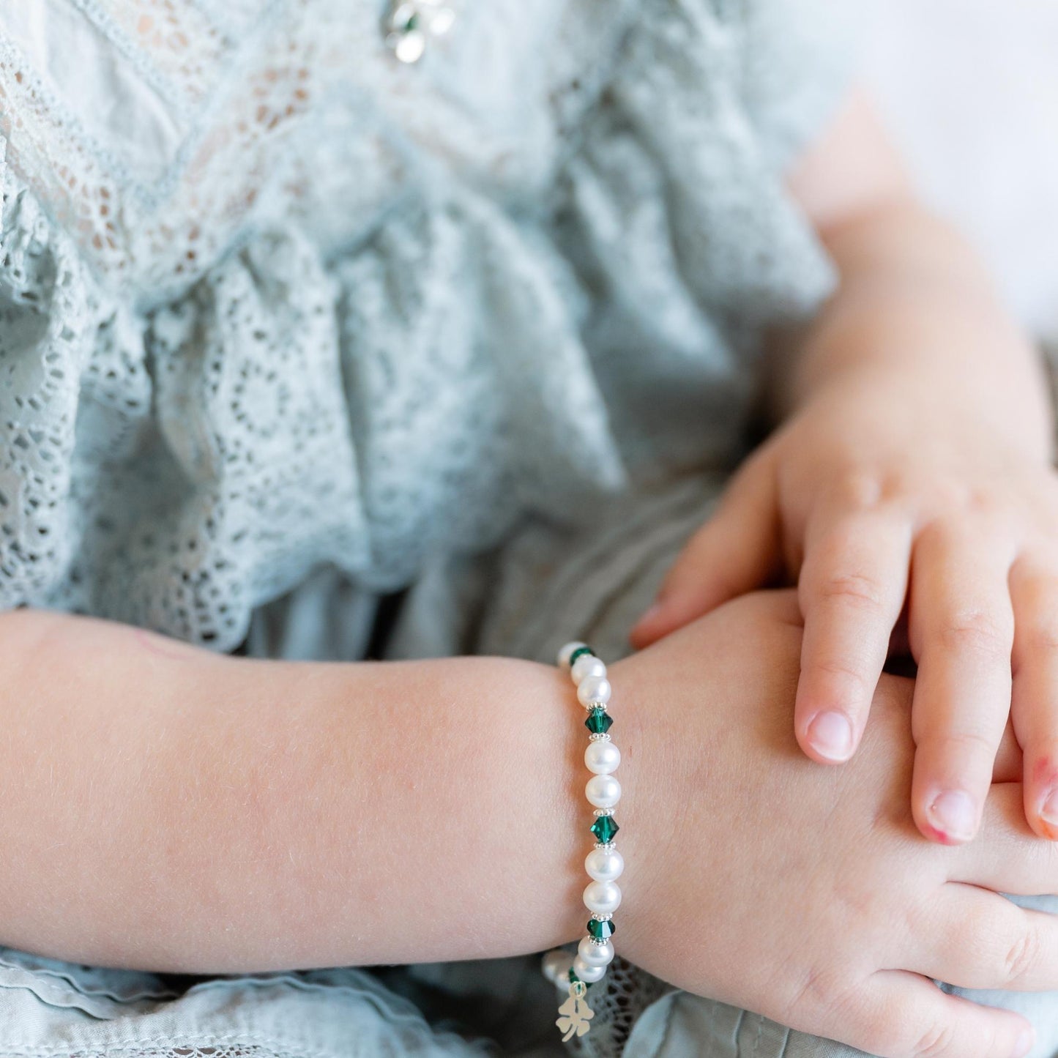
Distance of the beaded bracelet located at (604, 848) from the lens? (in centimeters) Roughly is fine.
~20 cm

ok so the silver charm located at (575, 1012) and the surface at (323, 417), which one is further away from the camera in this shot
the surface at (323, 417)

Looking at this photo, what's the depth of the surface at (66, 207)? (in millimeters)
~210 mm

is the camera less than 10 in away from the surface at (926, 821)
yes

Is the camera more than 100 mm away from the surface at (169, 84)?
yes

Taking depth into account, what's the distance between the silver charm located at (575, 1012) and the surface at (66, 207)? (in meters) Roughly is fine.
~0.13 m

